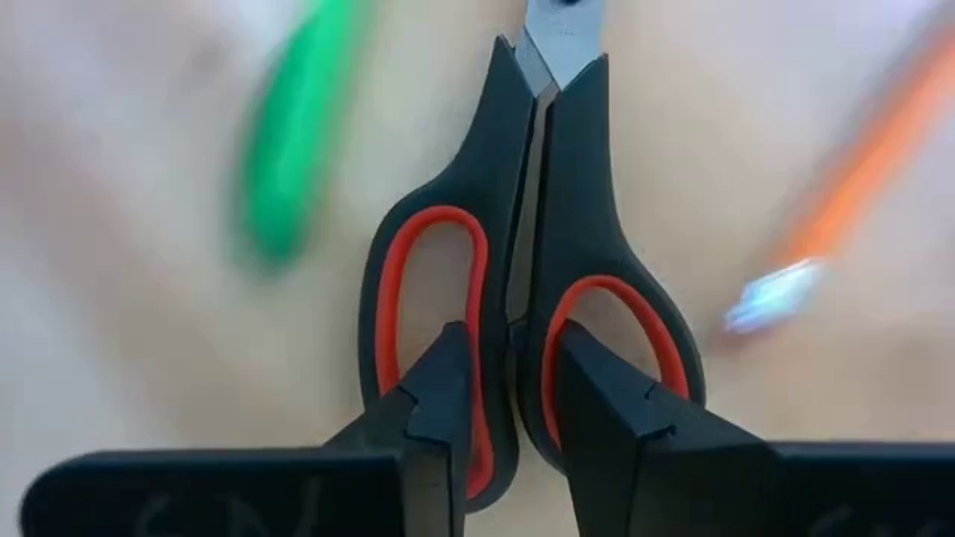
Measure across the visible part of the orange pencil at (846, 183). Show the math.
Actual size ≈ 1.1 cm
Opposite edges: (833, 173), (871, 202)
Apparent size = √((871 - 833)² + (202 - 173)²) = 48 px
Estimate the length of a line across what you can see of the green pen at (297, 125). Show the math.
Actual size ≈ 1.9 cm
Opposite edges: (259, 115), (337, 136)
Apparent size = √((337 - 259)² + (136 - 115)²) = 81 px
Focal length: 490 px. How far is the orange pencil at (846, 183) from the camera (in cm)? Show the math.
Distance from the camera = focal length · actual size / apparent size = 490 · 1.1 / 48 = 11.2 cm
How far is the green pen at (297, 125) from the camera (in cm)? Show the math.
Distance from the camera = focal length · actual size / apparent size = 490 · 1.9 / 81 = 11.5 cm
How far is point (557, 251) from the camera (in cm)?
10.0
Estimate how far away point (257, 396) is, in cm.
11.6
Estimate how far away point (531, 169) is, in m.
0.11
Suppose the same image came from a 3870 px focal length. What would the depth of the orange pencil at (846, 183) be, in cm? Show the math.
Distance from the camera = focal length · actual size / apparent size = 3870 · 1.1 / 48 = 88.7 cm
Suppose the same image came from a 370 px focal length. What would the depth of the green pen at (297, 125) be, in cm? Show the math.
Distance from the camera = focal length · actual size / apparent size = 370 · 1.9 / 81 = 8.7 cm
